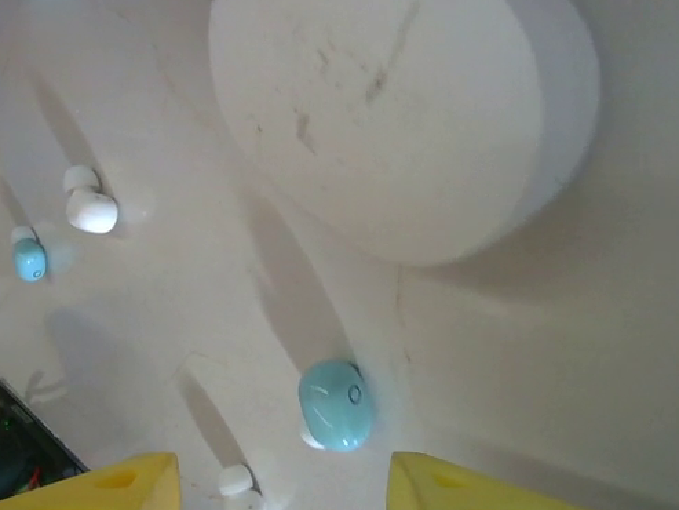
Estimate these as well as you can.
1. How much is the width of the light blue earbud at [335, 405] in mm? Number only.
17
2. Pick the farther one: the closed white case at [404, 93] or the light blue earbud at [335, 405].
light blue earbud
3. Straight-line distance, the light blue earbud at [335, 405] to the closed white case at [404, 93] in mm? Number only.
77
